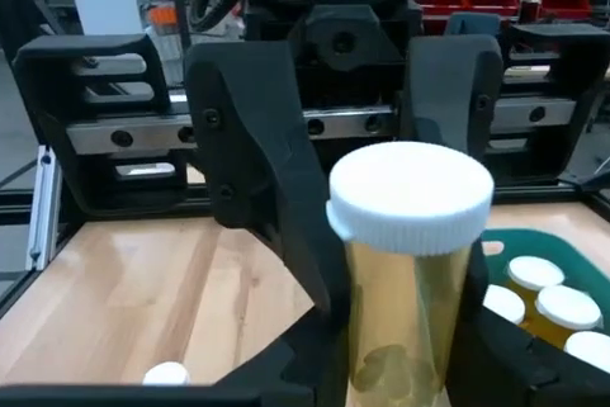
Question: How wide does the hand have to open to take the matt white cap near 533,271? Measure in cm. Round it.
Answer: Roughly 5 centimetres.

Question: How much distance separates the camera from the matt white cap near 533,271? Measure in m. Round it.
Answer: That's 0.35 metres.

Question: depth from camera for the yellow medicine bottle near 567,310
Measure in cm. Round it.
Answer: The yellow medicine bottle near 567,310 sits about 31 centimetres away.

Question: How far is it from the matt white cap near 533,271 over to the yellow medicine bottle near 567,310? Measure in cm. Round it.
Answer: The distance is about 5 centimetres.

